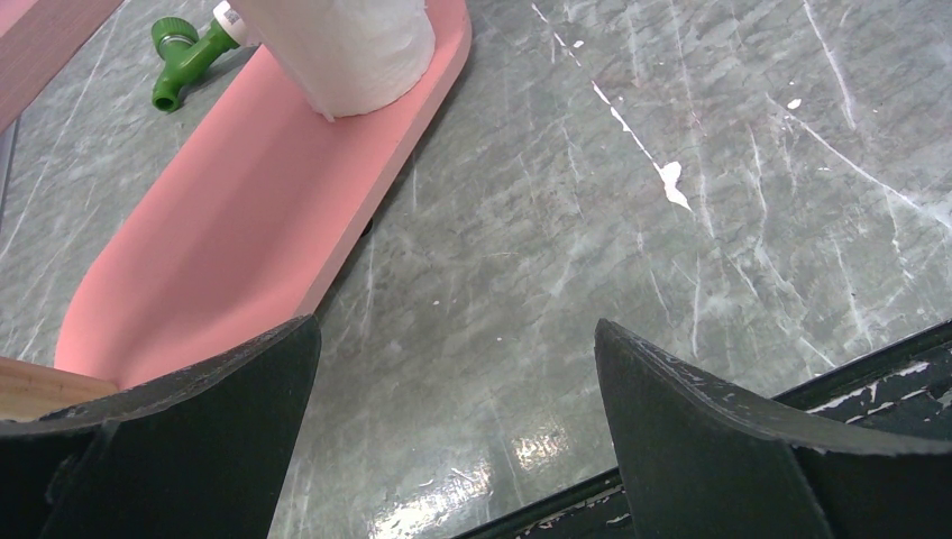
Question: If you average the pixel positions of the wooden post @ (40, 390) and the plain white roll @ (348, 45), is the result to the right or left of the plain white roll @ (348, 45)?
Answer: Left

Question: Scanning the photo bottom row first and moving up, which gets encountered later, the wooden post @ (40, 390) or the plain white roll @ (348, 45)?
Answer: The plain white roll

Question: If the picture were mirrored top-to-bottom, would the plain white roll @ (348, 45) then sit nearer the top edge than the wooden post @ (40, 390)?
Answer: No

Question: Numbering them 1 and 2 from the left in this photo, which gets number 1, the plain white roll @ (348, 45) or the wooden post @ (40, 390)?
Answer: The wooden post

